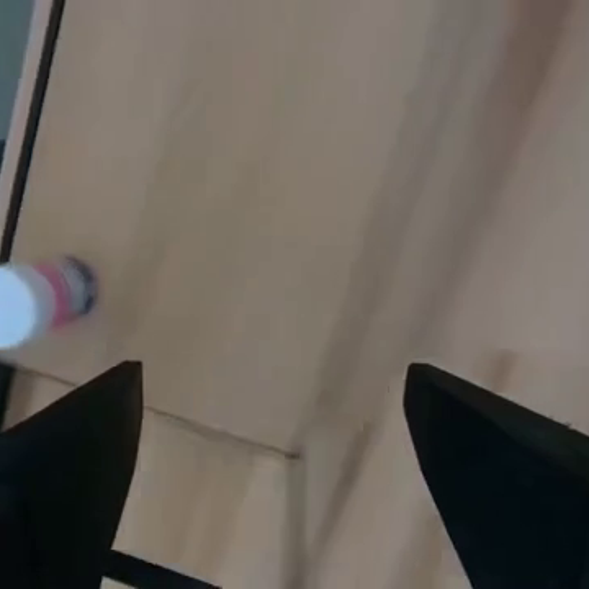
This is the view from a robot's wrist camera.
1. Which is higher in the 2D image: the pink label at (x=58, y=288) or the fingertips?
the pink label at (x=58, y=288)
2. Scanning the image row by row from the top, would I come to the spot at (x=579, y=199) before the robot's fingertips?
yes
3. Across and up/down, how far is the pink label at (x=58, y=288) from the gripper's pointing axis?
99 mm to the left and 29 mm down
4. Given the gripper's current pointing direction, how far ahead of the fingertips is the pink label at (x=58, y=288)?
153 mm
